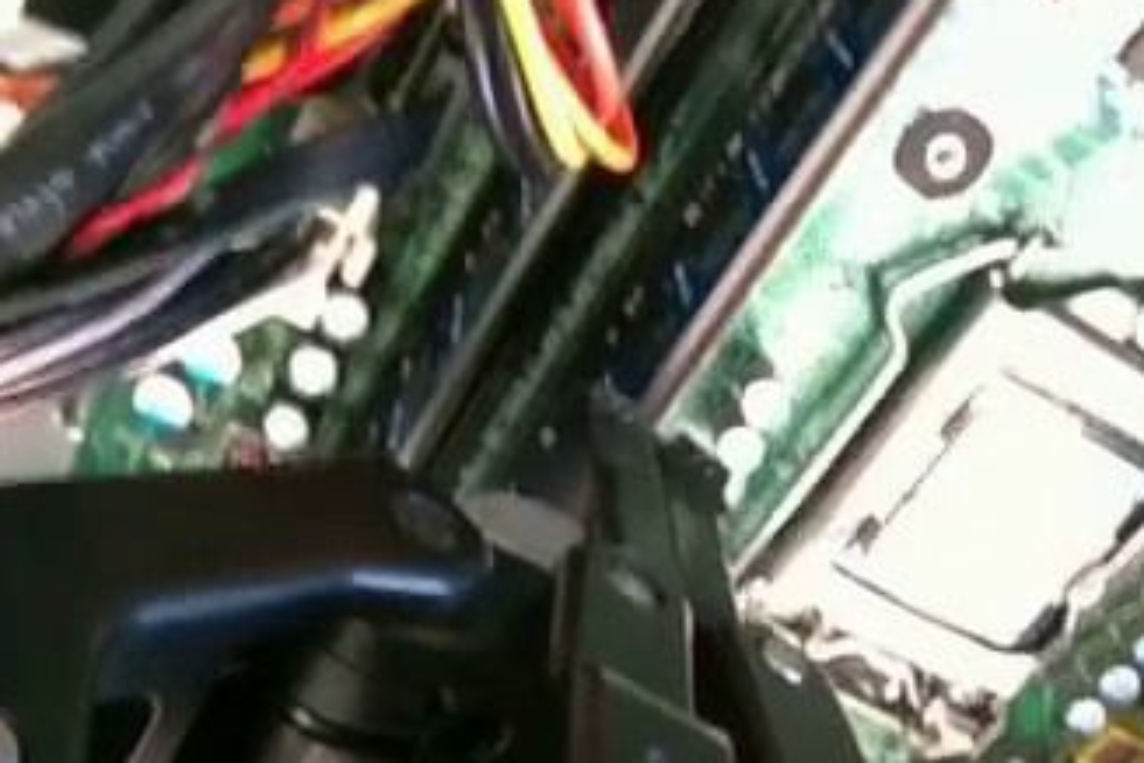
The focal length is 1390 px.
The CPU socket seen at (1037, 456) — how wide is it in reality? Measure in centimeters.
5.5 centimeters
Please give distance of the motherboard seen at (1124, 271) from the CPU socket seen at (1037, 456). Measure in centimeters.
2.6 centimeters
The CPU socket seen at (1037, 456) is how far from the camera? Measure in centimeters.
18.8 centimeters
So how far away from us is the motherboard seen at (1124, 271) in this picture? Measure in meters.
0.178 meters
